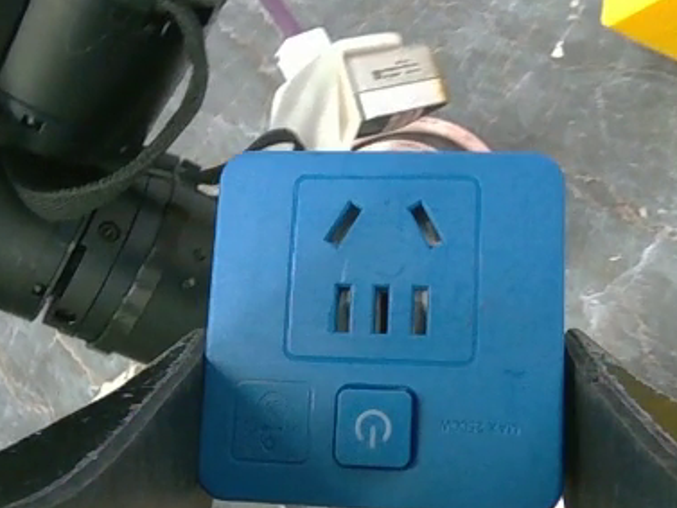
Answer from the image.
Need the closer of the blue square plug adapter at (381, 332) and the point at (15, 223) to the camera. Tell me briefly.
The blue square plug adapter at (381, 332) is closer to the camera.

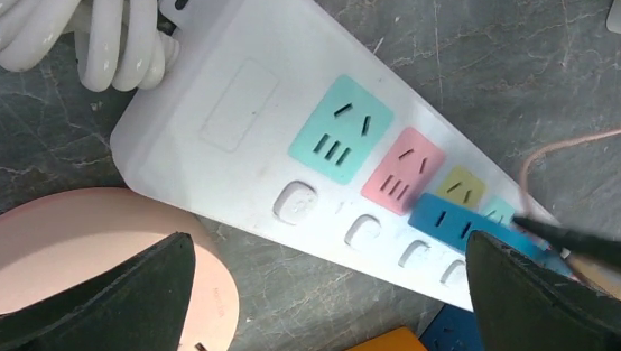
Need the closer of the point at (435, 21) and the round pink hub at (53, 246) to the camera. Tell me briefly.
The round pink hub at (53, 246) is closer to the camera.

